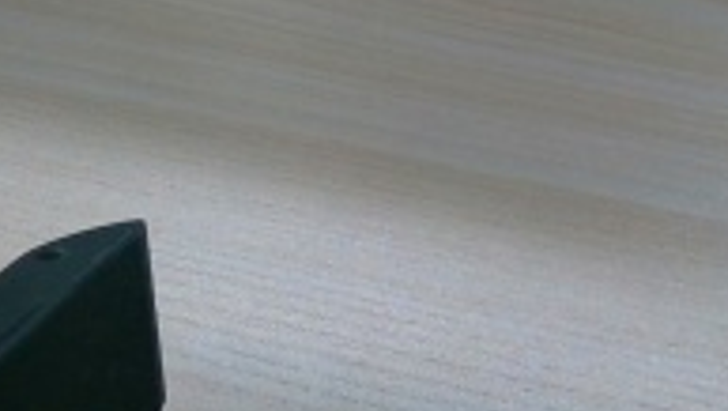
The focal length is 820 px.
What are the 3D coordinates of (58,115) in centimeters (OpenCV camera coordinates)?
(-8.2, -2.5, 23.5)

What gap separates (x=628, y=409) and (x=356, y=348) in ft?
0.189

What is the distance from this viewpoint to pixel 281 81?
236 mm

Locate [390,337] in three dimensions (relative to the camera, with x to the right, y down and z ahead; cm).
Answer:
(0.6, 2.8, 17.8)

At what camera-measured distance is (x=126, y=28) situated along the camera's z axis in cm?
25.8

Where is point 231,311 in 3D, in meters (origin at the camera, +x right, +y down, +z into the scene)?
(-0.028, 0.023, 0.187)

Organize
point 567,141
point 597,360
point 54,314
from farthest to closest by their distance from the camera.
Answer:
point 567,141
point 597,360
point 54,314

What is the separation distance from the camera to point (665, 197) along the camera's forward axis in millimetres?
194

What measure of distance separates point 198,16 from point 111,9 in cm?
2.8

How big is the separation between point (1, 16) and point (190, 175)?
10.0 cm

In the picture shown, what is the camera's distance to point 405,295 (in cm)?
18.4

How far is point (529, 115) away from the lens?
0.217 metres

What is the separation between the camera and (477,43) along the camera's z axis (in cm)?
23.8

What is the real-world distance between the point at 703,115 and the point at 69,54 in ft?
0.597

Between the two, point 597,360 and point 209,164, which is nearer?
point 597,360

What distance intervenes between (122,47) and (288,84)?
0.054m

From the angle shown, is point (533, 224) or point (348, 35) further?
point (348, 35)

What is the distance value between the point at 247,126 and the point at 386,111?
0.123ft

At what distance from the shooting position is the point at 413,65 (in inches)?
9.22

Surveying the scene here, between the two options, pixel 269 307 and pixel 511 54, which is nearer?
pixel 269 307

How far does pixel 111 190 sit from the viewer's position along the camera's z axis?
0.214m

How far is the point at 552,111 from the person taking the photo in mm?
217

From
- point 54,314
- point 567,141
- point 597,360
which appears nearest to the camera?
point 54,314
